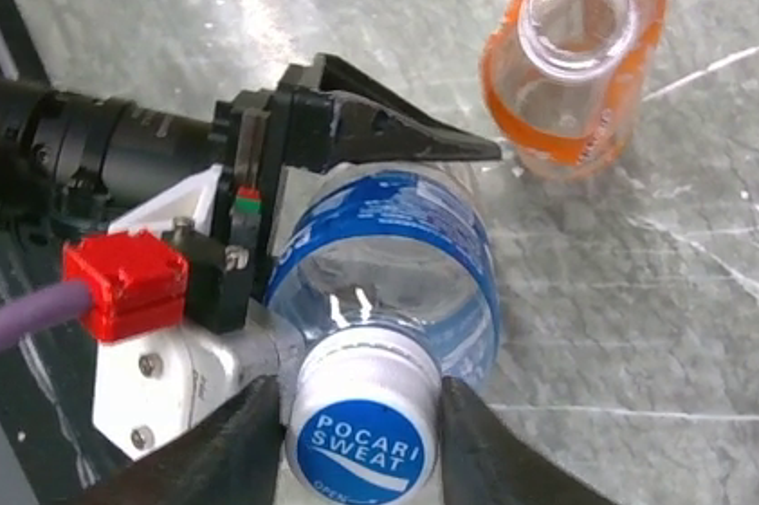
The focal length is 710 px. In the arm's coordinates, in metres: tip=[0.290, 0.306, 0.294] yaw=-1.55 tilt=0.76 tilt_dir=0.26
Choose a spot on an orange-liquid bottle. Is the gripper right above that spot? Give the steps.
Orange-liquid bottle: at (568, 56)
Going straight down, the gripper lands at: (357, 394)
Offset right in the picture: about 0.042 m
Offset up in the picture: about 0.080 m
Picture right, in the arm's axes = (cos(yaw), sin(yaw)) = (cos(-1.55), sin(-1.55)) = (0.021, -1.000)
Picture up, in the arm's axes = (-sin(yaw), cos(yaw)) = (1.000, 0.021)
Move = offset right * picture right + offset up * picture up = 0.042 * (0.021, -1.000) + 0.080 * (1.000, 0.021) = (0.081, -0.040) m
Goal = tip + move = (0.290, 0.306) + (0.081, -0.040) = (0.371, 0.266) m
Length of the move = sqrt(0.081^2 + (-0.040)^2) = 0.090 m
Lined up (within 0.02 m)? 0.090 >= 0.02, so no
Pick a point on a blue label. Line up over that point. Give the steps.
Blue label: at (363, 455)
Going straight down, the gripper lands at: (357, 394)
Offset right in the picture: about 0.005 m
Offset up in the picture: about -0.008 m
Picture right, in the arm's axes = (cos(yaw), sin(yaw)) = (cos(-1.55), sin(-1.55)) = (0.021, -1.000)
Picture up, in the arm's axes = (-sin(yaw), cos(yaw)) = (1.000, 0.021)
Move = offset right * picture right + offset up * picture up = 0.005 * (0.021, -1.000) + (-0.008) * (1.000, 0.021) = (-0.008, -0.005) m
Goal = tip + move = (0.290, 0.306) + (-0.008, -0.005) = (0.282, 0.301) m
Length of the move = sqrt((-0.008)^2 + (-0.005)^2) = 0.009 m
Already lined up (within 0.02 m)? 0.009 < 0.02, so yes
